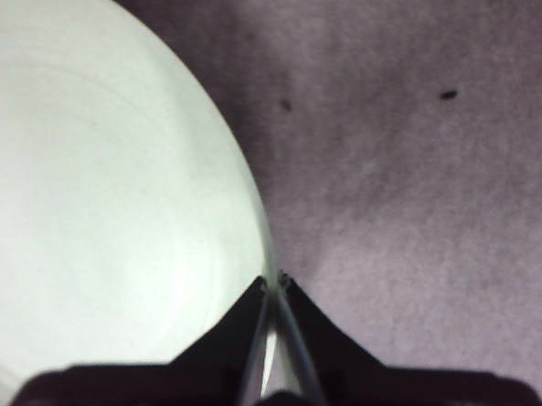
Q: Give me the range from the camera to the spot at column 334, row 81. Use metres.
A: 0.144 m.
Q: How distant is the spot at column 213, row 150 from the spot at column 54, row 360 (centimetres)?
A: 12.5 cm.
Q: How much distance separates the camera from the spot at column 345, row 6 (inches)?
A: 5.4 in.
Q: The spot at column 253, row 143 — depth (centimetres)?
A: 15.5 cm.
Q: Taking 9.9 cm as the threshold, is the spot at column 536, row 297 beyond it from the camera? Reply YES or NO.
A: YES.
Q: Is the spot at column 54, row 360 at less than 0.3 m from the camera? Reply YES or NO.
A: YES.
